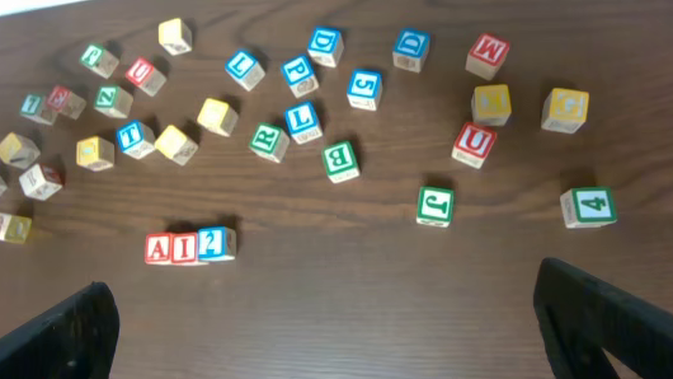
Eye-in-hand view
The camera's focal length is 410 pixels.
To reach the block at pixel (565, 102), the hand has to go right.
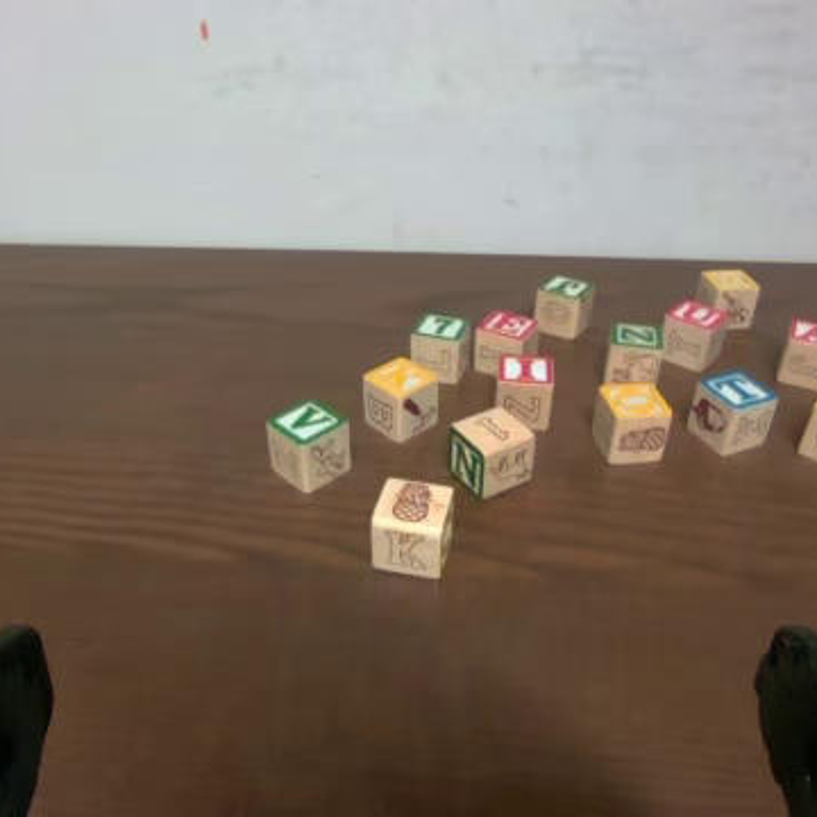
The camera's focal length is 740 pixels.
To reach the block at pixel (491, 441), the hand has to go right.
